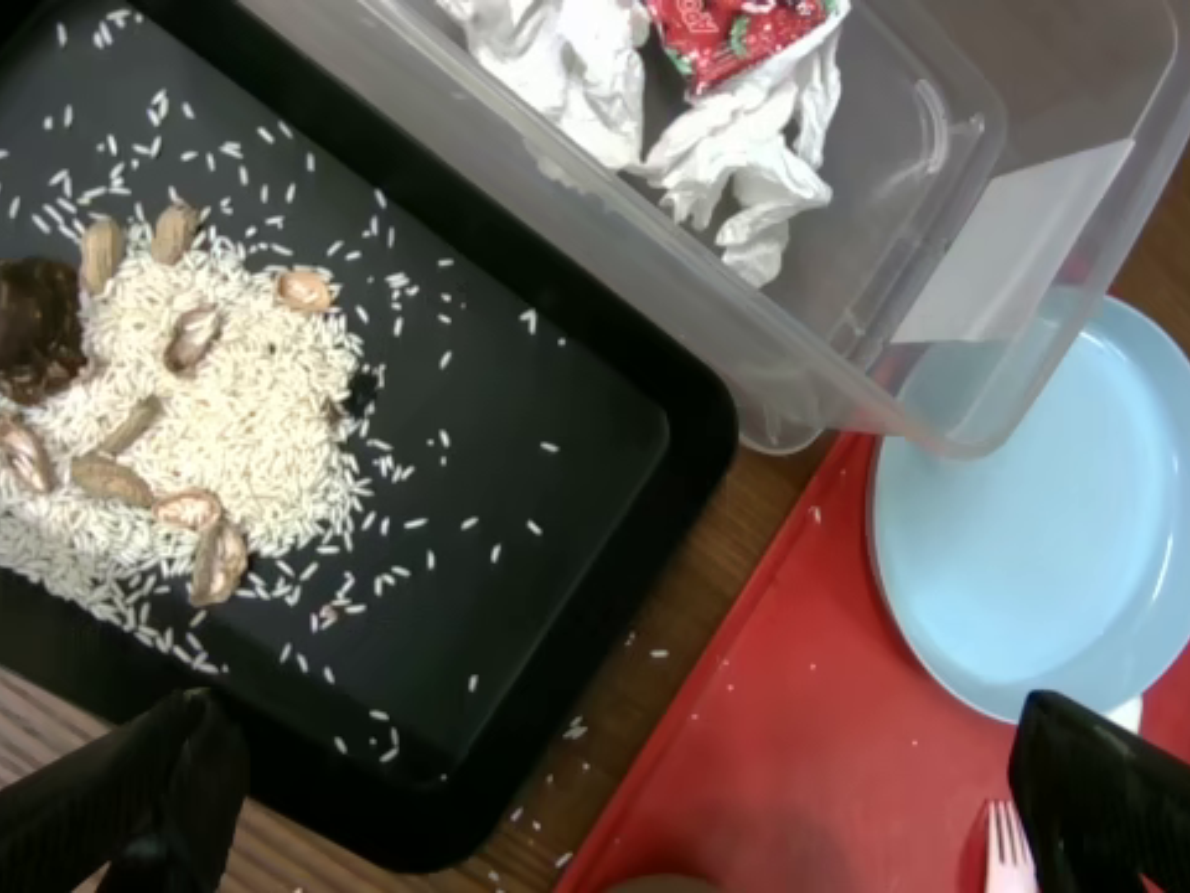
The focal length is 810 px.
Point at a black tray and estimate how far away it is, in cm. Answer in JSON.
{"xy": [586, 383], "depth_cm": 29.7}
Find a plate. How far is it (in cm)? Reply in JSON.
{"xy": [1049, 542], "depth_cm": 35.5}
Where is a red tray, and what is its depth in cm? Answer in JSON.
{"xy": [816, 772], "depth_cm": 32.6}
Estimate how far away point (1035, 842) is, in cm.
9.1
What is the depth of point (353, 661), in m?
0.275
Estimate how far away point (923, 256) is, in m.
0.321
